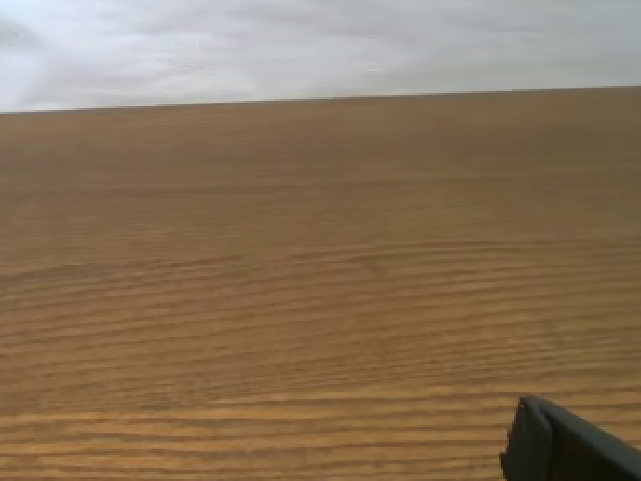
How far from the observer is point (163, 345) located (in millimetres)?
327

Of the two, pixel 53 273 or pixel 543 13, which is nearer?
pixel 53 273

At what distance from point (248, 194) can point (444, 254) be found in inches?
5.87

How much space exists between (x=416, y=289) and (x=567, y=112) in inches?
13.22

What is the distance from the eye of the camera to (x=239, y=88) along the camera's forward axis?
605 millimetres

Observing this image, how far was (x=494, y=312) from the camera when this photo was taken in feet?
1.245

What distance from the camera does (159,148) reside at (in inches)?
20.38

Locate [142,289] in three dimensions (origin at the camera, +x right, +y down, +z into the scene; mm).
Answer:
(-110, 30, 364)

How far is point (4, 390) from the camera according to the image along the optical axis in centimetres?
28.9

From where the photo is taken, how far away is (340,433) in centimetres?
29.4

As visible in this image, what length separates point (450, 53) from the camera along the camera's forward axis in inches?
25.02

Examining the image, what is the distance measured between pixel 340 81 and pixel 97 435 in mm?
448

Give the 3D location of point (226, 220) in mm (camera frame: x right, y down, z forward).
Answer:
(-68, -14, 434)

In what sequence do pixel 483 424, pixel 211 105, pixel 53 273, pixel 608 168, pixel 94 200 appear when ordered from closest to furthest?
pixel 483 424, pixel 53 273, pixel 94 200, pixel 608 168, pixel 211 105

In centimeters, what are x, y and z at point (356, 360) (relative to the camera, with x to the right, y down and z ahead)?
(1.8, 6.4, 33.4)

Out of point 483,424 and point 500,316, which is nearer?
point 483,424

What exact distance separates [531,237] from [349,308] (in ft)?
0.507

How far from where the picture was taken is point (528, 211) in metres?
0.477

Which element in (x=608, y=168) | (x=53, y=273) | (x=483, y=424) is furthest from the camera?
(x=608, y=168)

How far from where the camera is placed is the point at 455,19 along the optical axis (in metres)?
0.616

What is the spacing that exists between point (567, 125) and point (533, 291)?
10.53 inches

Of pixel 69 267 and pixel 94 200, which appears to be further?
pixel 94 200

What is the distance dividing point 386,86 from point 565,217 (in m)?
0.243
